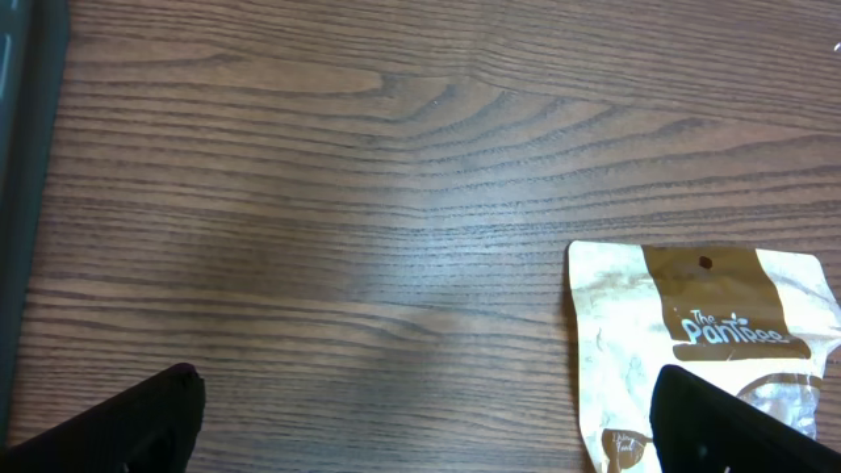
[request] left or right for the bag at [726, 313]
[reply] right
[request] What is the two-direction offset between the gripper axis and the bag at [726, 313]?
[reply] right: 16.2 centimeters / down: 6.3 centimeters
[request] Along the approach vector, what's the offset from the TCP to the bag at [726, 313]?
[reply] 11.4 centimeters
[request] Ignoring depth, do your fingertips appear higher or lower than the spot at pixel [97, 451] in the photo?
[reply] higher
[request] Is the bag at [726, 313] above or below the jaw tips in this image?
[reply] above
